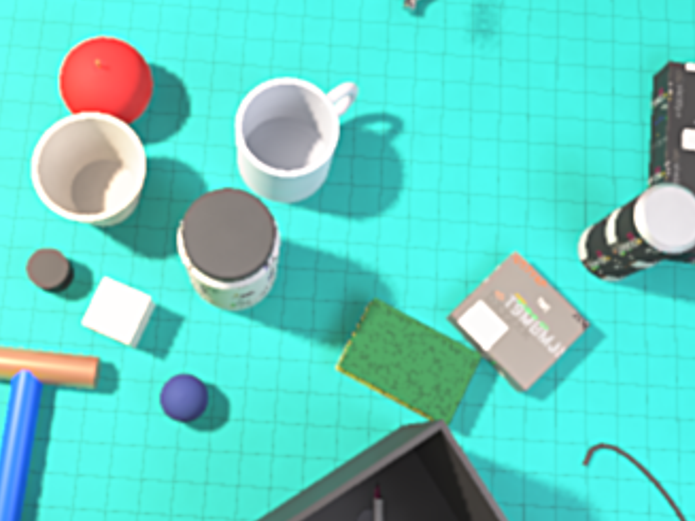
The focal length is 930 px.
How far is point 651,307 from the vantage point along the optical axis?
82.9 centimetres

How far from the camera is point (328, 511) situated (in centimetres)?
76.6

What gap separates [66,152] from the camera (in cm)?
76.4

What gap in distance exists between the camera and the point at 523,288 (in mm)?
793

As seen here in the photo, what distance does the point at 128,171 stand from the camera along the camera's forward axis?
80.2 centimetres

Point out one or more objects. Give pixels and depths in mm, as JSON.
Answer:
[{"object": "cup", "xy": [90, 169], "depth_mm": 799}, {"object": "cube", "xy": [120, 313], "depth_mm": 742}]

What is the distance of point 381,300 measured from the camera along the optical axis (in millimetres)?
778
